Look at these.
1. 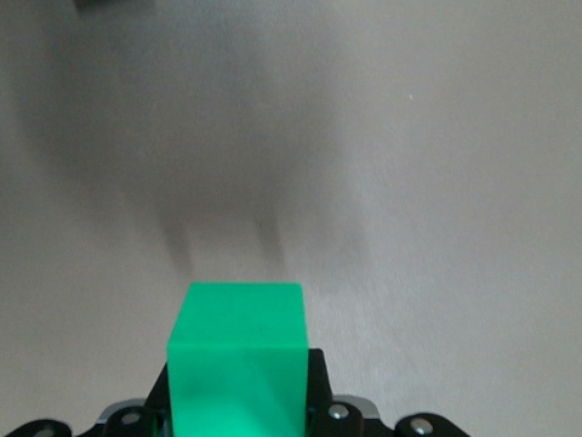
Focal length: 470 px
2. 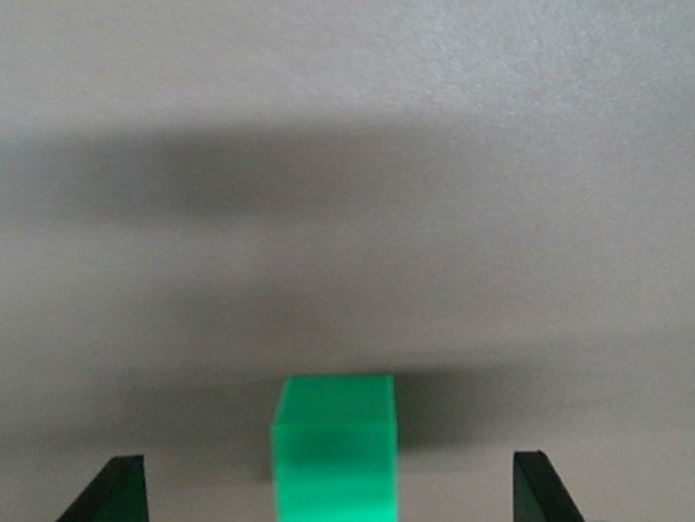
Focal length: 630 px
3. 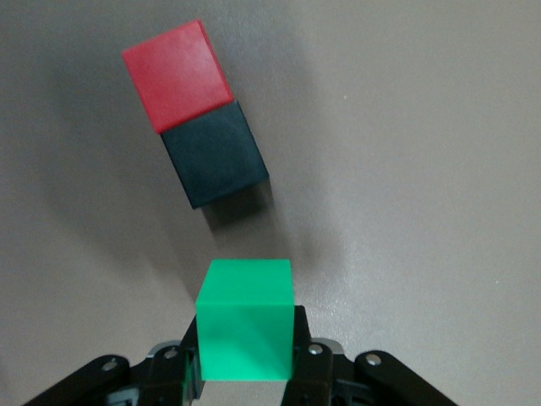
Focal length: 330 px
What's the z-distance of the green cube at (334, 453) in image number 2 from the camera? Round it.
18 cm.

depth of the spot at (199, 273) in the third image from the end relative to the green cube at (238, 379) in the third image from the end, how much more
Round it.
11 cm.

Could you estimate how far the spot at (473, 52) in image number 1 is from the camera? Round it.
21 cm.

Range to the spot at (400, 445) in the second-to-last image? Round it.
21 cm.

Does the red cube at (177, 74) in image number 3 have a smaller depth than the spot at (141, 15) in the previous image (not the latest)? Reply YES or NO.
YES.

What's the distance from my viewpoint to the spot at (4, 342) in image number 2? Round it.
21 cm.

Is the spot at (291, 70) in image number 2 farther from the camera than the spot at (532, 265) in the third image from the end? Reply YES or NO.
NO.

